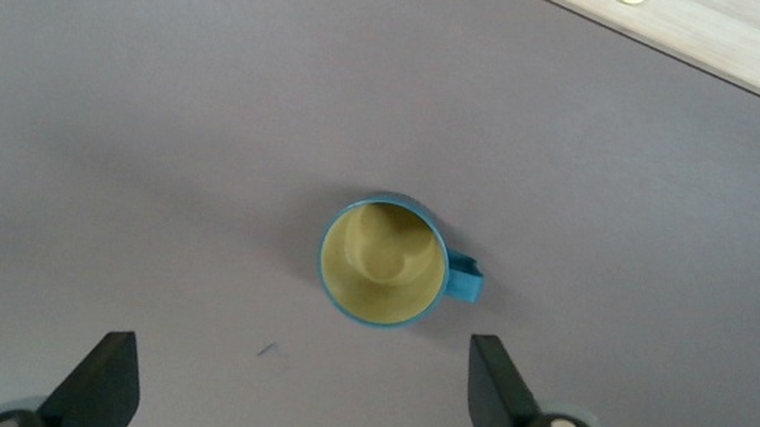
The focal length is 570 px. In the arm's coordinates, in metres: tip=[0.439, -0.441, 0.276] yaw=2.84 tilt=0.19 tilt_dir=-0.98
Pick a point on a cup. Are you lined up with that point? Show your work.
Cup: at (387, 267)
Spot straight below the gripper: (379, 243)
Offset right in the image: about 0.006 m
Offset up in the image: about -0.018 m
Image right, in the arm's axes = (cos(yaw), sin(yaw)) = (cos(2.84), sin(2.84)) = (-0.955, 0.297)
Image up, in the arm's axes = (-sin(yaw), cos(yaw)) = (-0.297, -0.955)
Move = offset right * image right + offset up * image up = 0.006 * (-0.955, 0.297) + (-0.018) * (-0.297, -0.955) = (0.000, 0.019) m
Goal = tip + move = (0.439, -0.441) + (0.000, 0.019) = (0.439, -0.422) m
Distance to move = sqrt(0.000^2 + 0.019^2) = 0.019 m
Lined up (within 0.02 m)? 0.019 < 0.02, so yes
